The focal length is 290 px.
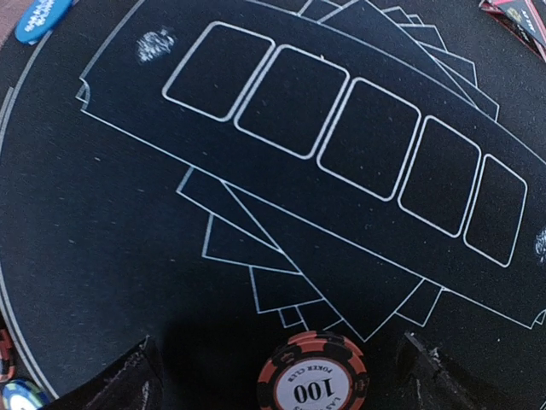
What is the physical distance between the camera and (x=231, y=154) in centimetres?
10.8

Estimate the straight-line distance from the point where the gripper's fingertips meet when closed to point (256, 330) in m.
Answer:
0.014

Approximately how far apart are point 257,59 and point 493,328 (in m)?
0.162

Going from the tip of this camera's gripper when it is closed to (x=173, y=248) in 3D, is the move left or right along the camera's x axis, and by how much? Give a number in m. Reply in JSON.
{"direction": "left", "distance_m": 0.040}

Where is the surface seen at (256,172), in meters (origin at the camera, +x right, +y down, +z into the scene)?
(-0.008, -0.011, 0.107)

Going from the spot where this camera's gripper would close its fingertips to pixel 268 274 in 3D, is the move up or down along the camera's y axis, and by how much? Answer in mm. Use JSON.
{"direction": "up", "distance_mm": 29}

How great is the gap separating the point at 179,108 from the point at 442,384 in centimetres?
13.4

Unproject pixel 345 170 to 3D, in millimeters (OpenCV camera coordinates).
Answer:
(26, -12, 108)

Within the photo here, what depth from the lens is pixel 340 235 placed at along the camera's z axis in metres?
0.104

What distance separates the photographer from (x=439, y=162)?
0.109 metres

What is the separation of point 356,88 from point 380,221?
56 mm

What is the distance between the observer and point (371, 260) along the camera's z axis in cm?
10.3

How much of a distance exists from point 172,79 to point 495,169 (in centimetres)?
15.3

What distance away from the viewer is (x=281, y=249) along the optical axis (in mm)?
103

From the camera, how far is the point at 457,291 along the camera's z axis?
102 millimetres

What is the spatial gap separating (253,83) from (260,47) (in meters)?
0.019

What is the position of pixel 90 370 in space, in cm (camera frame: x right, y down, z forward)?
(-8.2, 7.3, 9.4)

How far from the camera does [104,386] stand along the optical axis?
0.189 ft

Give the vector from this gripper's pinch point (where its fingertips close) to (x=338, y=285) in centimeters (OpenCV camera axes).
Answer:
(2.1, -2.4, 1.0)

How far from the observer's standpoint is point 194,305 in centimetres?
10.0

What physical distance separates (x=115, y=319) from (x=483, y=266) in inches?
6.19

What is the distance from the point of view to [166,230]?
0.103 metres
